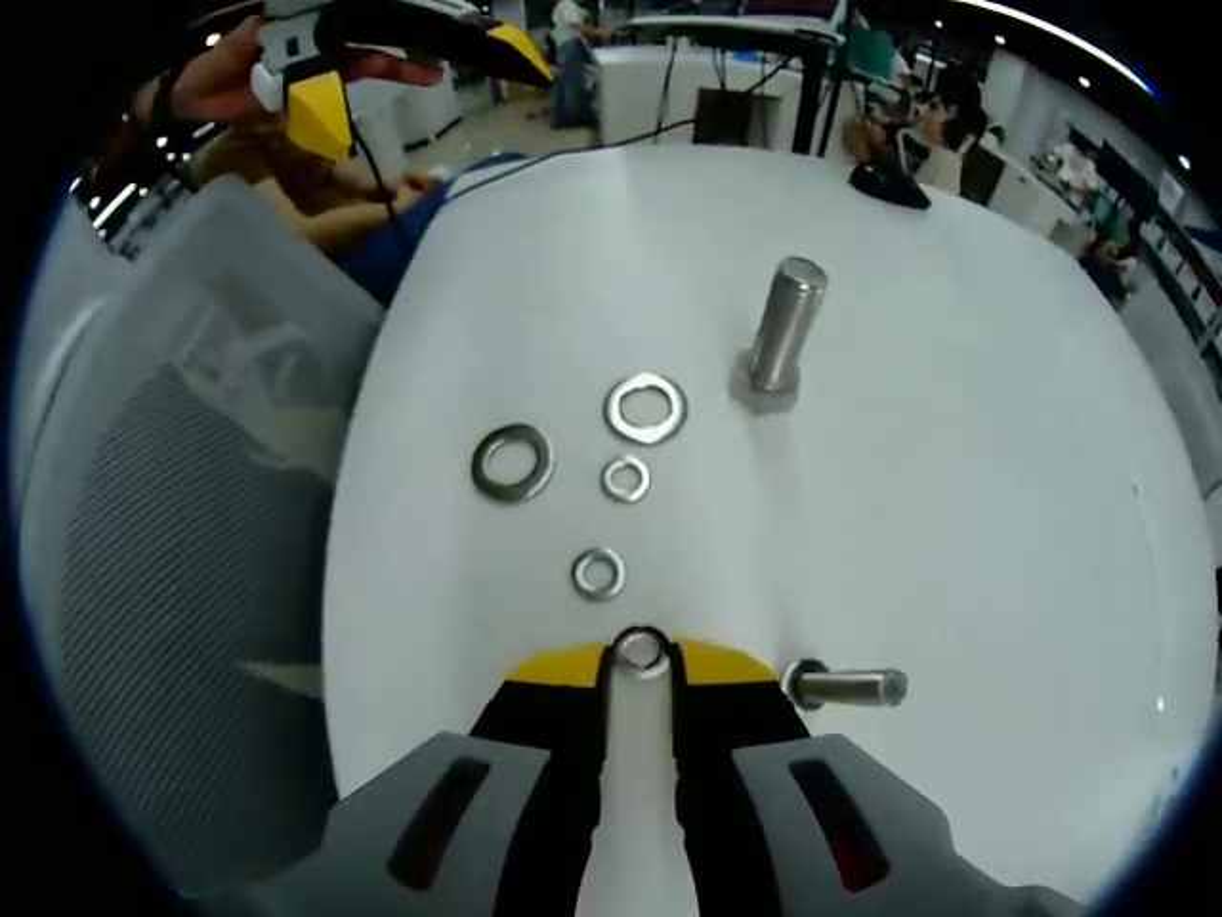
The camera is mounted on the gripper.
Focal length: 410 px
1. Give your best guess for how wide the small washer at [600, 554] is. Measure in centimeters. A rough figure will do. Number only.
2
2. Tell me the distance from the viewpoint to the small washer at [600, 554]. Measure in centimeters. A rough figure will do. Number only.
14
